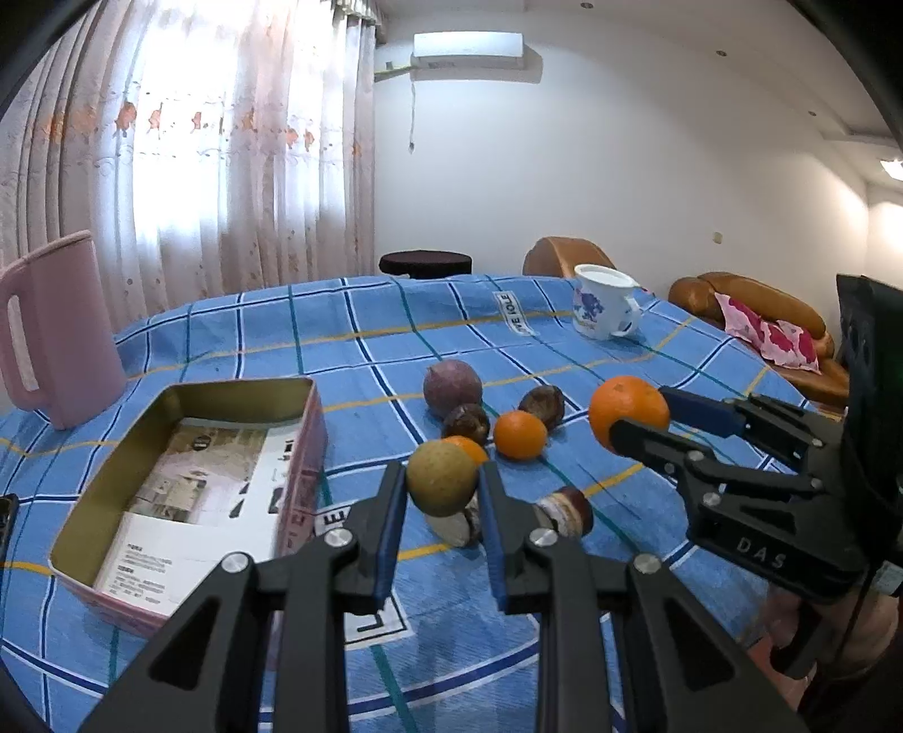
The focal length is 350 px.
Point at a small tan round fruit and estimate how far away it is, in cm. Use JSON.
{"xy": [440, 472], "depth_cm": 10.9}
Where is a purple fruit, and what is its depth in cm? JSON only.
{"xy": [452, 383], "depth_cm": 26.9}
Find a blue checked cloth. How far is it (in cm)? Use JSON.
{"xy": [368, 337], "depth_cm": 43.4}
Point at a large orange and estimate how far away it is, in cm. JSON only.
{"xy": [625, 395], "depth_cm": 15.5}
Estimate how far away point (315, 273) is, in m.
1.832
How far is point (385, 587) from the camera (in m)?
0.069
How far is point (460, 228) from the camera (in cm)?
240.5
